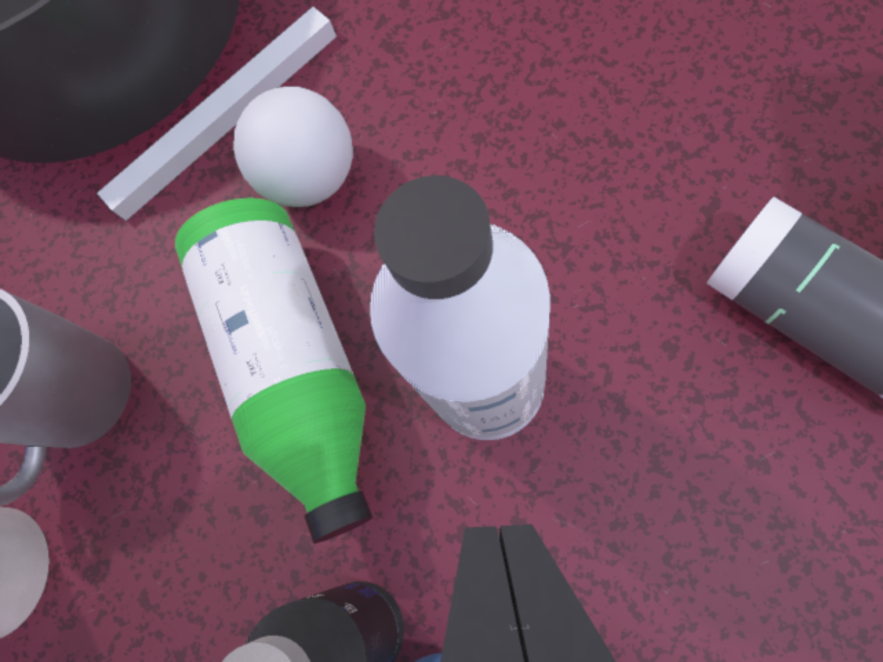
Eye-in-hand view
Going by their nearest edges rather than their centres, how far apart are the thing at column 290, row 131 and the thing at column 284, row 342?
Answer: Roughly 6 millimetres
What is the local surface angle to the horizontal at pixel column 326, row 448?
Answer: Roughly 41°
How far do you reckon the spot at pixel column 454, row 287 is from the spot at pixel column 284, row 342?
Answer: Roughly 159 millimetres
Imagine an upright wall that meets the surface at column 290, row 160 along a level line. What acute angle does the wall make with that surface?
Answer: Roughly 42°
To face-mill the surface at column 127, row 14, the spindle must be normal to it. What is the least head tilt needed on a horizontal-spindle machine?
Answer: Roughly 1°
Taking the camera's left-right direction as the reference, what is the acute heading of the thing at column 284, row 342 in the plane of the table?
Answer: Roughly 66°
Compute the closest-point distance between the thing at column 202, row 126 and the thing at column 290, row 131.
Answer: Roughly 41 millimetres
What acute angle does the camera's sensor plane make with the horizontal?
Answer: Roughly 19°
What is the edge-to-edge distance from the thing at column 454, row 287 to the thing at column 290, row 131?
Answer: Roughly 107 millimetres
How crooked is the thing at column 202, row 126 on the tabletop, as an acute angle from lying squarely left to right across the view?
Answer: Roughly 44°
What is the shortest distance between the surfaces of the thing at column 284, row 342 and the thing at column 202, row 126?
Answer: Roughly 77 millimetres
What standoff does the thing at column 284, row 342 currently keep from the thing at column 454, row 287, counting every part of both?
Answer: Roughly 31 millimetres
